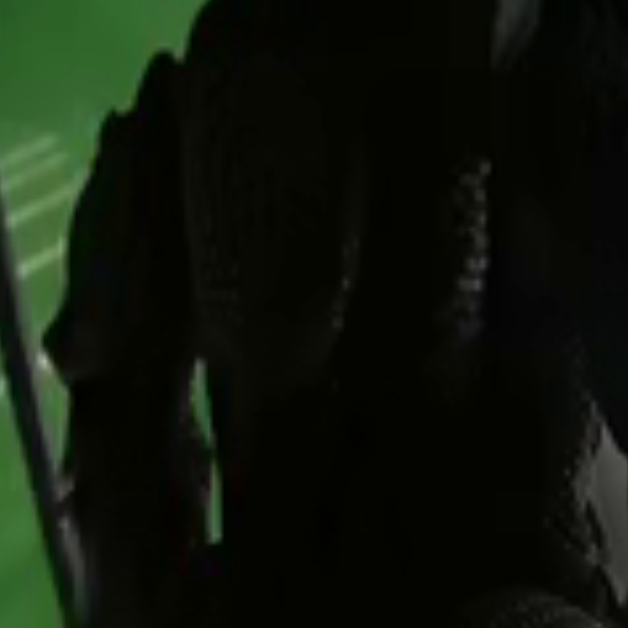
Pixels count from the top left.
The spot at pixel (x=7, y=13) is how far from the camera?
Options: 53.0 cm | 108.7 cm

108.7 cm

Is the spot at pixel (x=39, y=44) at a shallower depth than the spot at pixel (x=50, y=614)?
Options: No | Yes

Yes

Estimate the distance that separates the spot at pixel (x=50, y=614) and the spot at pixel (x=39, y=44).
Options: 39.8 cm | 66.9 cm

66.9 cm

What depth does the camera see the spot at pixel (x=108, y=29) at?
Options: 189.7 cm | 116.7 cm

116.7 cm

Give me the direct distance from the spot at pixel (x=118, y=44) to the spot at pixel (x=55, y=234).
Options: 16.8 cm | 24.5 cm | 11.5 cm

24.5 cm

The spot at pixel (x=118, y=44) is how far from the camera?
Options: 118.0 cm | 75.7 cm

118.0 cm

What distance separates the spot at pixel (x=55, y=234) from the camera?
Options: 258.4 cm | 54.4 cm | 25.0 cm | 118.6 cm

118.6 cm

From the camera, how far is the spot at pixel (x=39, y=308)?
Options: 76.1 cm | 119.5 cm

119.5 cm

